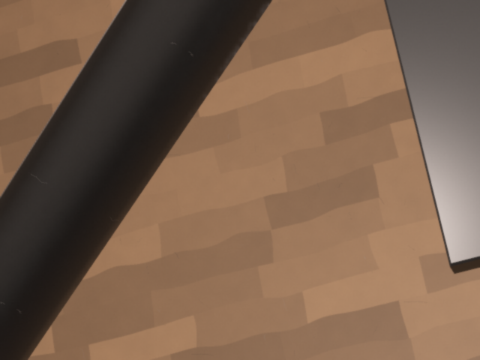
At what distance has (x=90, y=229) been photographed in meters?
0.448

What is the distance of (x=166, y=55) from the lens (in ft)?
1.382

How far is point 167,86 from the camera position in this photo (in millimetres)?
426

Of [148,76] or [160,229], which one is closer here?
[148,76]

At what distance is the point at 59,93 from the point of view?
192.8 centimetres

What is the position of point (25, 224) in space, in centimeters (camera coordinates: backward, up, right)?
(-44.5, -1.7, -8.1)

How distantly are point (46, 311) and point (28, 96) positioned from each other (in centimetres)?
151.9

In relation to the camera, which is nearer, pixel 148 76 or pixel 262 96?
pixel 148 76

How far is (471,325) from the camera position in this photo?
63.27 inches

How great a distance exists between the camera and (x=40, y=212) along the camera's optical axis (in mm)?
443

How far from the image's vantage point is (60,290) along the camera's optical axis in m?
0.460

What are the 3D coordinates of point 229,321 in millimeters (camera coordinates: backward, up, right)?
(-1716, -205, -15)

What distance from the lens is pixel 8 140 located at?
1.931 metres

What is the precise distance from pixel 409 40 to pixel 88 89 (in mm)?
608

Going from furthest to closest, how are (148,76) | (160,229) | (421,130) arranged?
(160,229) > (421,130) > (148,76)

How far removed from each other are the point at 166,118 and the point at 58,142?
0.137 feet

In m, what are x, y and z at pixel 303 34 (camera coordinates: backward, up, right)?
(-1.823, 0.225, 0.098)

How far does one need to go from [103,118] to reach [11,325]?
9.2 centimetres

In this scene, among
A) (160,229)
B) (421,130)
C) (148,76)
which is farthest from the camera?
(160,229)

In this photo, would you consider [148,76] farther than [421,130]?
No

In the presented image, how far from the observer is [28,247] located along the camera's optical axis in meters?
0.447

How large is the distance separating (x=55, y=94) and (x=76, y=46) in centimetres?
8.8

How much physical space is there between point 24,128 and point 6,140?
0.036 meters
